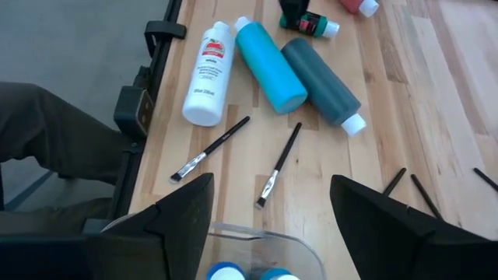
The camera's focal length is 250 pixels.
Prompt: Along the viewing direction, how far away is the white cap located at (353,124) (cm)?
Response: 33.7 cm

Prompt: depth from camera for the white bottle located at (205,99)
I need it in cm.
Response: 30.1 cm

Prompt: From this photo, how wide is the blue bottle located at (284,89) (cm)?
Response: 4.8 cm

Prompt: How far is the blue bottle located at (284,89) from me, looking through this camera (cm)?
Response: 33.3 cm

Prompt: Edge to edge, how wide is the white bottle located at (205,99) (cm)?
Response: 4.6 cm

